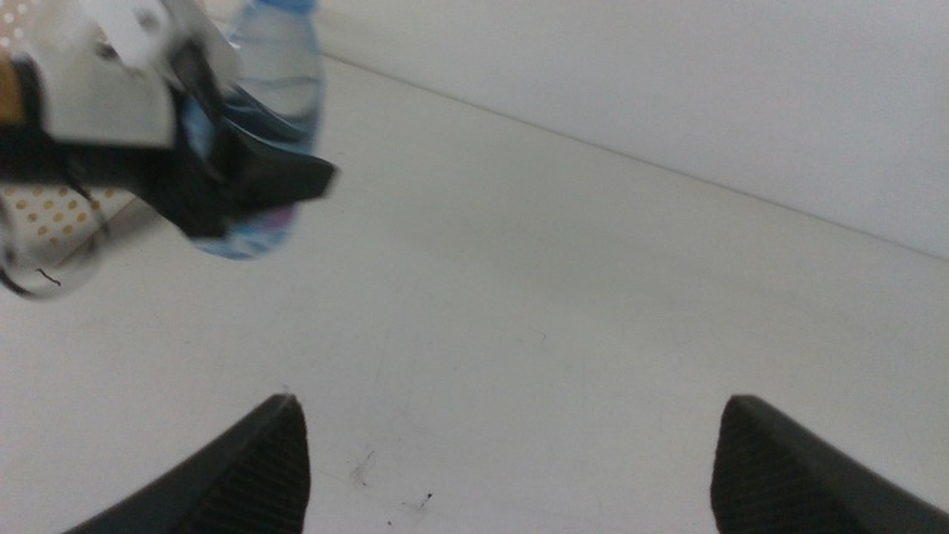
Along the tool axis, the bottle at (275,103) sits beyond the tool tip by 23.4 centimeters.
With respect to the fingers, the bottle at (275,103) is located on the left.
